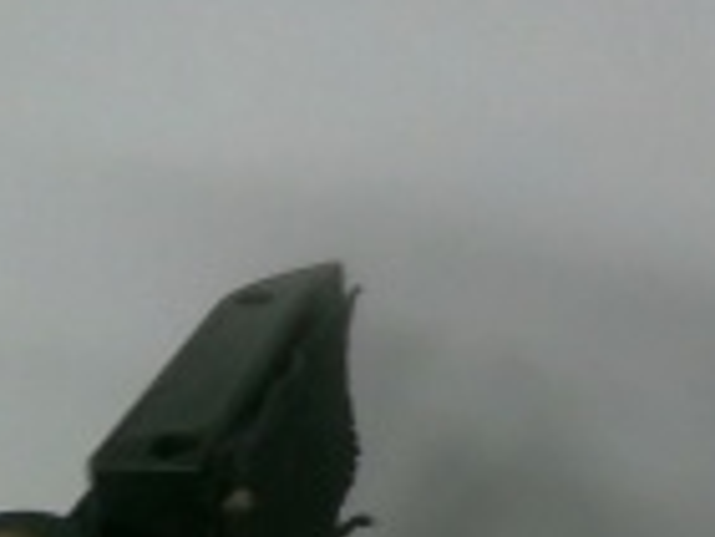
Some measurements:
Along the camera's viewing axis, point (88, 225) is 14.6 cm out.
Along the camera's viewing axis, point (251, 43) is 15.9 cm out.
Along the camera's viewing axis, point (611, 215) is 13.7 cm out.
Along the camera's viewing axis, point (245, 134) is 15.0 cm out.
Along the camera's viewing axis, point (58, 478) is 12.9 cm out.
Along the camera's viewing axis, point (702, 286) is 13.0 cm out.
